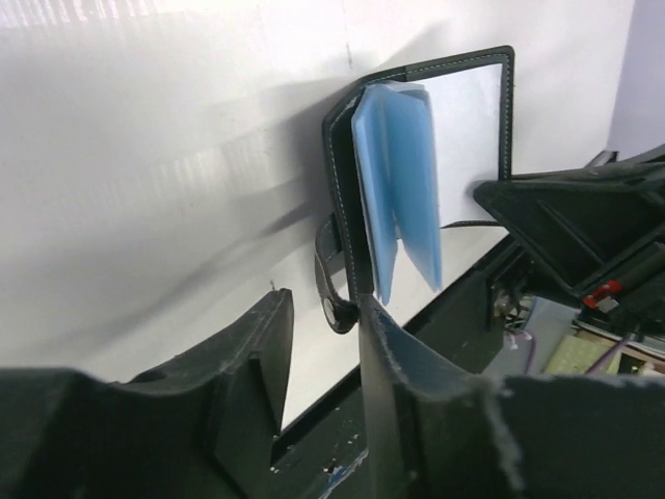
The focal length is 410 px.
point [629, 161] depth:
23 centimeters.
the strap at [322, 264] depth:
19 centimeters.
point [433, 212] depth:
18 centimeters.
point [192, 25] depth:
15 centimeters.
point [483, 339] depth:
43 centimeters.
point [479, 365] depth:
44 centimeters.
